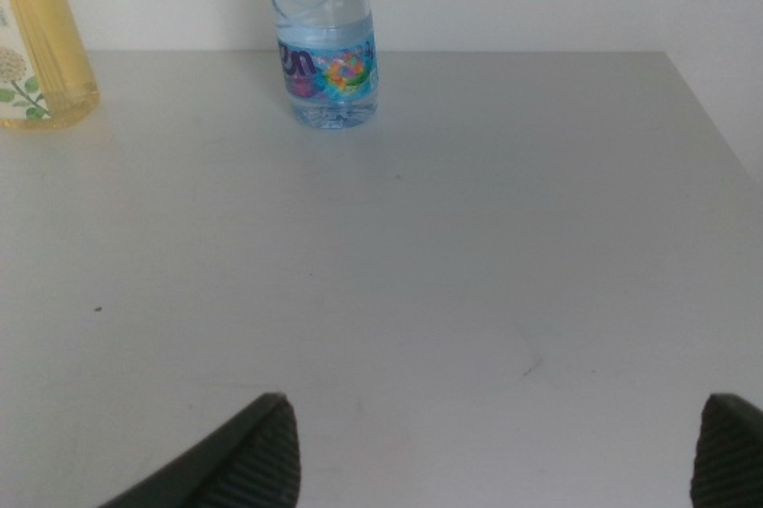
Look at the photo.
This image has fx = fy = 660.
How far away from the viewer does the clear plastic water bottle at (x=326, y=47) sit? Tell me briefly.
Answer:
Depth: 0.440 metres.
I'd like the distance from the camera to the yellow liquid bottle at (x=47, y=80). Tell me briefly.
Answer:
About 0.451 metres.
